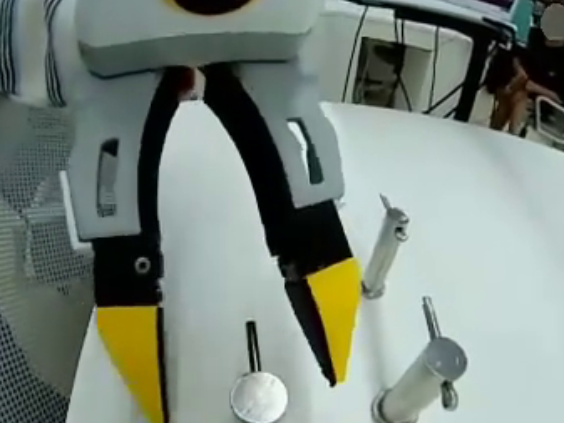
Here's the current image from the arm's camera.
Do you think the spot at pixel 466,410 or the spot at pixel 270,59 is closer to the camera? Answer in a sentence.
In this photo, of the spot at pixel 466,410 and the spot at pixel 270,59, the one closer to the camera is the spot at pixel 270,59.
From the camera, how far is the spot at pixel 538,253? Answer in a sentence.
Along the camera's viewing axis, the spot at pixel 538,253 is 10.9 inches out.
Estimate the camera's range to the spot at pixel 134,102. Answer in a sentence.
From the lens, the spot at pixel 134,102 is about 4.3 inches away.
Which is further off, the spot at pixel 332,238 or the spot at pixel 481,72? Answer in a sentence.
Between the spot at pixel 481,72 and the spot at pixel 332,238, the one that lies farther from the camera is the spot at pixel 481,72.
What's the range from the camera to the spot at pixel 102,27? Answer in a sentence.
From the viewpoint of this photo, the spot at pixel 102,27 is 3.2 inches away.
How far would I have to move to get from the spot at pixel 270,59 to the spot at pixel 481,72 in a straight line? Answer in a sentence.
The estimated distance from the spot at pixel 481,72 to the spot at pixel 270,59 is 27.7 inches.
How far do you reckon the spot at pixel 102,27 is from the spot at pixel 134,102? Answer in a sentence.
The actual distance between the spot at pixel 102,27 and the spot at pixel 134,102 is close to 1.3 inches.
